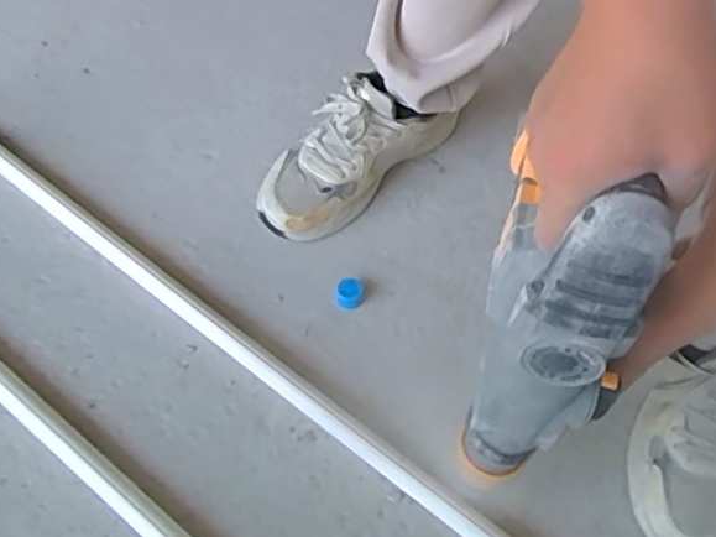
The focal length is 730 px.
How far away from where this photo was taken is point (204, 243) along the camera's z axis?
0.814 m

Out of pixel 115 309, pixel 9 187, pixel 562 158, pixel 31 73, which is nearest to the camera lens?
pixel 562 158

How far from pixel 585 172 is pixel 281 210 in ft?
1.642

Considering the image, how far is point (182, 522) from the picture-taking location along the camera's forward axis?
25.41 inches

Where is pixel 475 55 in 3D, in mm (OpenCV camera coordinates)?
(117, -213, 724)

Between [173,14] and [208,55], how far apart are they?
9.5cm

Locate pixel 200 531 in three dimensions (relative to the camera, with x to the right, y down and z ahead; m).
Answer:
(-0.137, 0.229, 0.642)

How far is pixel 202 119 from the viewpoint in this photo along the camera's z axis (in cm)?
93.0

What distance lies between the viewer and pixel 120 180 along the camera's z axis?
0.865 meters

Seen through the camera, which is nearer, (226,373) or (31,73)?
(226,373)

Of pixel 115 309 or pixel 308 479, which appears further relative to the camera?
pixel 115 309

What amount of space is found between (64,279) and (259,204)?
0.718ft

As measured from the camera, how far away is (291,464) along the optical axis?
683mm

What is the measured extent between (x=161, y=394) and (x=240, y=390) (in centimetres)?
7.6

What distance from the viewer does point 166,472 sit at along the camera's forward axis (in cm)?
67.3

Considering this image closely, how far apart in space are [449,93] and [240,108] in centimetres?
30.7

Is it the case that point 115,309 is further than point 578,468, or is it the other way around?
point 115,309

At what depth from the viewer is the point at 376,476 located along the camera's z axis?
67.8 centimetres

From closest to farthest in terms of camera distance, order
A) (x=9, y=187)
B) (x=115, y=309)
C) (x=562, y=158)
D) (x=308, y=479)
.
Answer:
(x=562, y=158), (x=308, y=479), (x=115, y=309), (x=9, y=187)

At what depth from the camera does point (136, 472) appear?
0.674m

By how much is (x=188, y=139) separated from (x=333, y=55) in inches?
9.68

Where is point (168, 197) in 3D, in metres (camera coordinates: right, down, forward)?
(-0.217, -0.082, 0.850)

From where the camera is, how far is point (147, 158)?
886 mm
